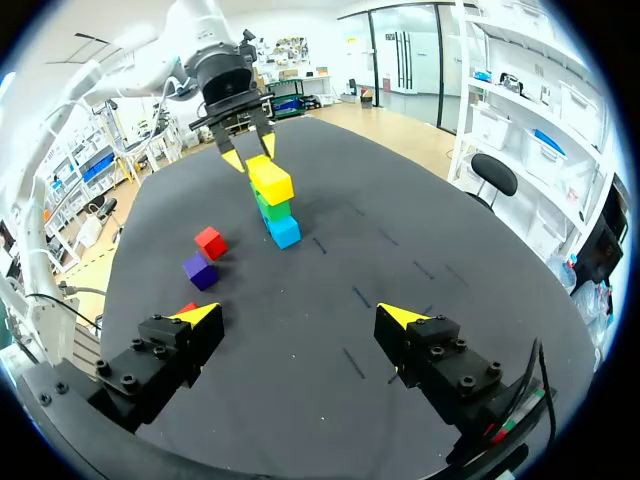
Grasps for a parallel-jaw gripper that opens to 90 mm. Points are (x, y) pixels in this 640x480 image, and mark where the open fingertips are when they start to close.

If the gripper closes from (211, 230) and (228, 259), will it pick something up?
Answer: Yes

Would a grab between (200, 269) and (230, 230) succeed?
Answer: No

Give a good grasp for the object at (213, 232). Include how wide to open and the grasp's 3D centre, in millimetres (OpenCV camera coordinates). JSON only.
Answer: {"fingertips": [[189, 258], [228, 229]], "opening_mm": 74, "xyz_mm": [-142, 16, 288]}

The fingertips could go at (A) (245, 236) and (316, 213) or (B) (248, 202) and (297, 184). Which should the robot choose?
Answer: B

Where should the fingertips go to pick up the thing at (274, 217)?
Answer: [[240, 196], [296, 180]]

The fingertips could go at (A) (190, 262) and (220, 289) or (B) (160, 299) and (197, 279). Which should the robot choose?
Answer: A

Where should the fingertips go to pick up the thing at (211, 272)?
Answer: [[188, 286], [218, 263]]

